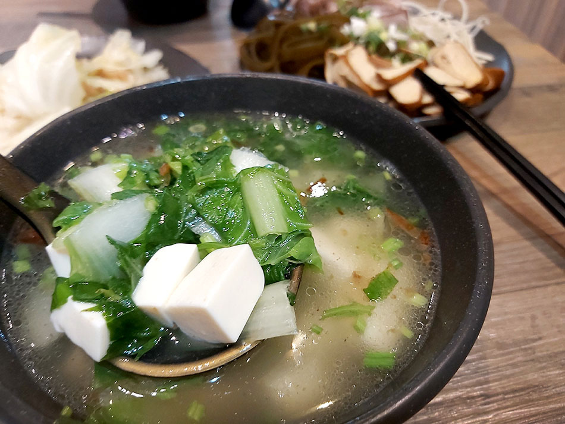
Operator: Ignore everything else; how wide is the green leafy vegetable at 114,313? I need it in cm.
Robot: approximately 2.7 cm
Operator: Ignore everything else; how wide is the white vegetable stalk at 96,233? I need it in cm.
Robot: approximately 2.3 cm
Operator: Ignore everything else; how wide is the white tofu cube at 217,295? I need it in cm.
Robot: approximately 2.4 cm
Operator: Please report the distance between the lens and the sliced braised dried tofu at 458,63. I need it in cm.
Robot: approximately 38.3 cm
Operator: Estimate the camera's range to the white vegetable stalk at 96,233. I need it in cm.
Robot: approximately 21.1 cm
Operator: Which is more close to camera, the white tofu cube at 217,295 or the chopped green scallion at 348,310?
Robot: the white tofu cube
